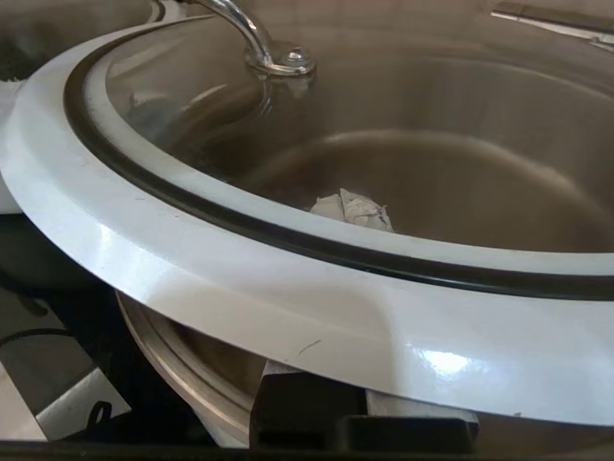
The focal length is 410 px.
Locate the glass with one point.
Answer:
[350, 210]

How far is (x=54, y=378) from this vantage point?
26.0 centimetres

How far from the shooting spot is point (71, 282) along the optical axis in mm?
322

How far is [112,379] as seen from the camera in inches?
9.89

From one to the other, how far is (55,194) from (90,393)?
19.6 cm

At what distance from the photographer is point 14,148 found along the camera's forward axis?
113 mm

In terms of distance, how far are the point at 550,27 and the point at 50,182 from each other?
333 mm

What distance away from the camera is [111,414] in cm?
22.9

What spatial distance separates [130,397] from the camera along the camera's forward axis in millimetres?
229

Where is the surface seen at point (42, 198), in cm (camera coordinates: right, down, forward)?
(-6.6, -0.8, 10.2)

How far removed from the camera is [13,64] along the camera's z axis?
0.471m

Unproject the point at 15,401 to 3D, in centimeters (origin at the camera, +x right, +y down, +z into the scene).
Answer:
(-18.1, 10.6, 25.0)

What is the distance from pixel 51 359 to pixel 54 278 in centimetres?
8.0

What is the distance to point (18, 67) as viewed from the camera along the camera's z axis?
472 millimetres
